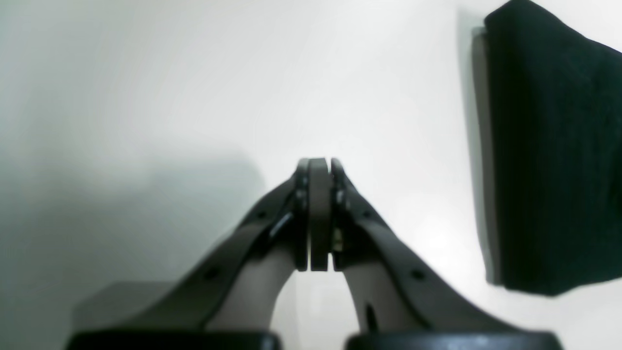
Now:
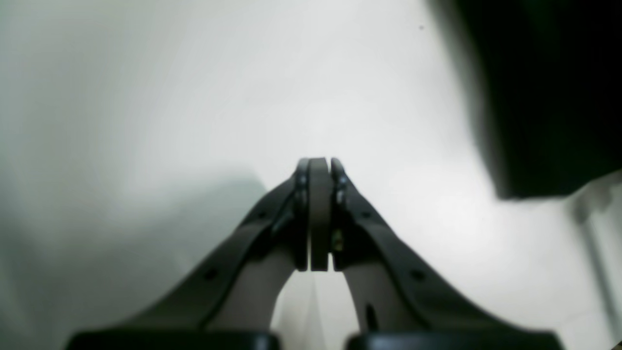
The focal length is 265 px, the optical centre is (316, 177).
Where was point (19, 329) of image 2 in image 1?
[49, 321]
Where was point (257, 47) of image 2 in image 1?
[360, 86]
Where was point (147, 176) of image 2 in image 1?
[226, 187]
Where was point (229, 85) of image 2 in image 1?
[326, 116]
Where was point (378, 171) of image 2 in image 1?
[453, 237]
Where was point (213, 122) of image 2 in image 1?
[303, 149]
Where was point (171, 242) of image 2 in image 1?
hidden
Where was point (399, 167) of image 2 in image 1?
[473, 238]
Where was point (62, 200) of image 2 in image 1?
[129, 190]
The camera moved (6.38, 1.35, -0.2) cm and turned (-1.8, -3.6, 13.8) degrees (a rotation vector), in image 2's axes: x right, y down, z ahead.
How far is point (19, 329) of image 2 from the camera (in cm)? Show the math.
In image 1: (49, 321)
Lens distortion: too large to triangulate
Depth by eye ~ 15.1 cm
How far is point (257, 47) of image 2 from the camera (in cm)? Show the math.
In image 1: (360, 86)
Lens distortion: small
Without the rotation = (360, 86) rotated by (1.8, 3.6, -13.8) degrees = (353, 66)
Shift in x = 353 - 257 = 96 px
Pixels from centre = 353 - 316 = 37 px
Depth = (focal length * move right - pixels from centre * move ahead) / shift = (265 * 6.38 - 37 * (-0.2)) / 96 = (1690.7 - (-7.4)) / 96 = 1698.1 / 96 = 17.7 cm
